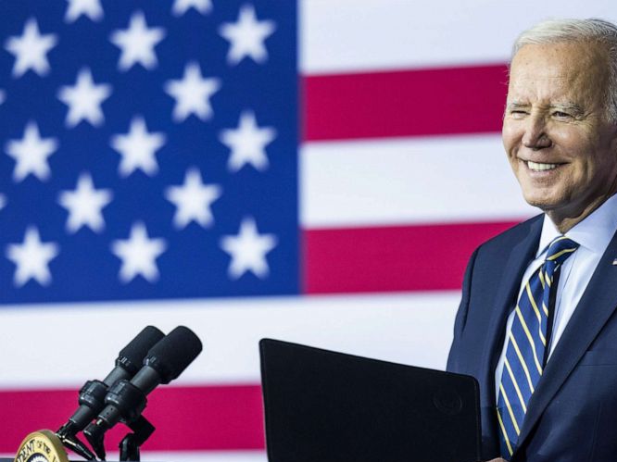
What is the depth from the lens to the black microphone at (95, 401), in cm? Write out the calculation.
Opposite edges: (147, 325), (77, 454)
True size across the view: about 17.1 cm
Size in the image = sqrt((147 - 77)^2 + (454 - 325)^2) = 147 px
Focal length: about 4660 px
Depth = focal length * true size / size in the image = 4660 * 17.1 / 147 = 542.1 cm
